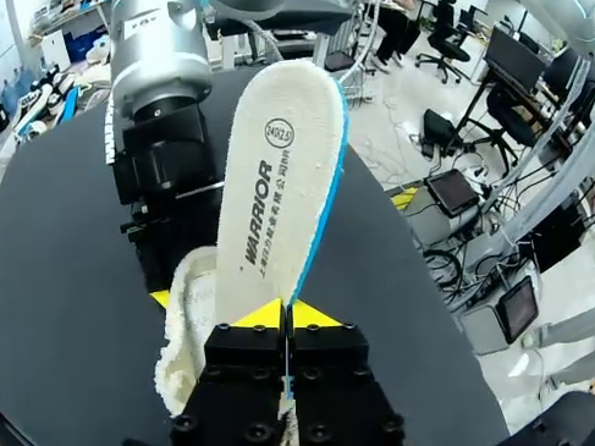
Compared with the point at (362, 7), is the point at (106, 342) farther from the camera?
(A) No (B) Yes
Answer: A
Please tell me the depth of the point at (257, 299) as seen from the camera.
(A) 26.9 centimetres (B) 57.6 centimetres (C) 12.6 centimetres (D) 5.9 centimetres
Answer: C
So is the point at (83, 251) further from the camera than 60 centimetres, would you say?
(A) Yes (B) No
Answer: B
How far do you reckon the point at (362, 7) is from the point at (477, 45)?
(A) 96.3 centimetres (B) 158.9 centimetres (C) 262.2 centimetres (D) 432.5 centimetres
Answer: C
